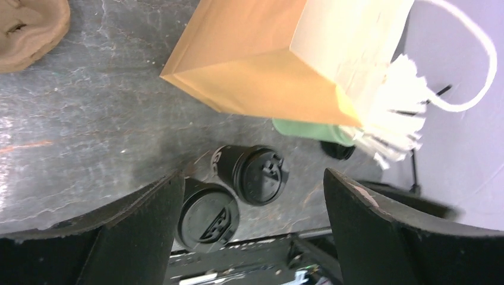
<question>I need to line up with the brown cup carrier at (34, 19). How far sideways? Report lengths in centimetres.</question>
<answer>left: 22.3 cm</answer>
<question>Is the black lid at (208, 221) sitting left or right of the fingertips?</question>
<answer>left</answer>
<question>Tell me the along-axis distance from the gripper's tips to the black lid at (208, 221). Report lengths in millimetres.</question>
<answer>about 48 mm</answer>
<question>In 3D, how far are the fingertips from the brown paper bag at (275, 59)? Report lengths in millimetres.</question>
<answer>about 84 mm</answer>
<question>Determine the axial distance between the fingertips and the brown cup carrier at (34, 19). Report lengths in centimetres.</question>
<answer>about 18.4 cm</answer>
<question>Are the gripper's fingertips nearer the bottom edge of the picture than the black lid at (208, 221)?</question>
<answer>no</answer>
